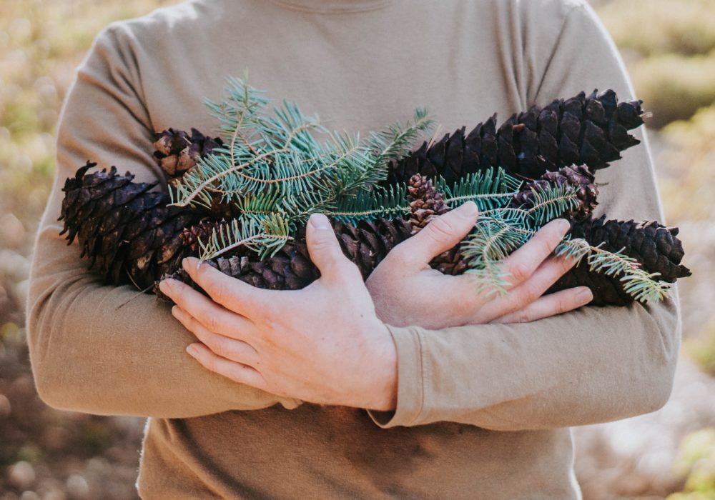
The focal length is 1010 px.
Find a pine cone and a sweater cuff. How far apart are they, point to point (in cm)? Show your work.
Pine cone: at (532, 141), depth ~ 78.8 cm
Sweater cuff: at (405, 381), depth ~ 75.3 cm
Offset across the image ~ 20.9 cm
Depth offset = 78.8 - 75.3 = 3.5 cm
Distance = sqrt(offset across the image**2 + depth offset**2) = sqrt(20.9**2 + 3.5**2) = 21.2 cm
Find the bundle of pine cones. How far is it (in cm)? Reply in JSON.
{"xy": [515, 146], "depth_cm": 79.4}
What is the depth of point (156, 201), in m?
0.786
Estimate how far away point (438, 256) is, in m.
0.768
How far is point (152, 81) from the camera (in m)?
0.929
